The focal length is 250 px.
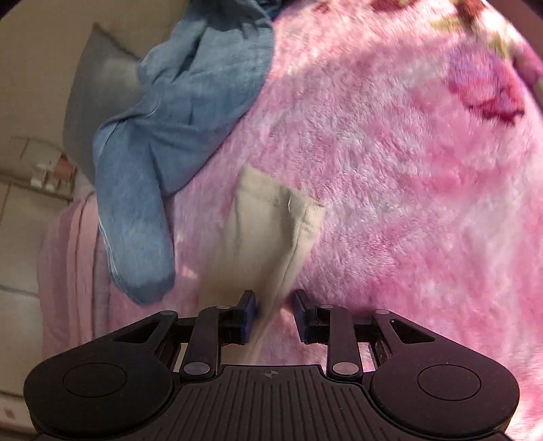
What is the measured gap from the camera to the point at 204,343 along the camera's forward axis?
70 millimetres

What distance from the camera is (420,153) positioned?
11.6cm

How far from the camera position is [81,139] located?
1.681ft

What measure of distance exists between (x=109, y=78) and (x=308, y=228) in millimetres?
577

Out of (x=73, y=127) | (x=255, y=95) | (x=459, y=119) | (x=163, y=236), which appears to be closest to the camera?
(x=459, y=119)

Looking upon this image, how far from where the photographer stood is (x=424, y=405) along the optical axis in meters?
0.039

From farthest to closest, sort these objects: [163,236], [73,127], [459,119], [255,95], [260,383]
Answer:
1. [73,127]
2. [163,236]
3. [255,95]
4. [459,119]
5. [260,383]

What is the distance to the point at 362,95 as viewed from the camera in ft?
0.469

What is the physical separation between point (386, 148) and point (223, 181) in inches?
6.22

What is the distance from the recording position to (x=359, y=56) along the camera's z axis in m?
0.145

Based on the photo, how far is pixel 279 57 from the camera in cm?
18.0

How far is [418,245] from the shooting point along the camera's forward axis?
11.1 centimetres

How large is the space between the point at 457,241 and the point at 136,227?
0.922ft

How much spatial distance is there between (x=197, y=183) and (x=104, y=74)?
0.454 m

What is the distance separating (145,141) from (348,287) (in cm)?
23.0

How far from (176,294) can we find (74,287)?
461 millimetres

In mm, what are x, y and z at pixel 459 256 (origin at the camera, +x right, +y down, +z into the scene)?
(90, 7, 94)

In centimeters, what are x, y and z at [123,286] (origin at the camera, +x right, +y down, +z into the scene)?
(-18.8, 5.8, 28.9)

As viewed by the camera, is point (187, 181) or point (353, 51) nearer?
point (353, 51)

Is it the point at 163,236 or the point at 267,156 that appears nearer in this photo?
the point at 267,156

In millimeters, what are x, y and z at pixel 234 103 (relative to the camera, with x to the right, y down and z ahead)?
(-31, -129, 209)

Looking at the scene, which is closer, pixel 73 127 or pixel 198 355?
pixel 198 355

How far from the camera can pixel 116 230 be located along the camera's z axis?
10.09 inches
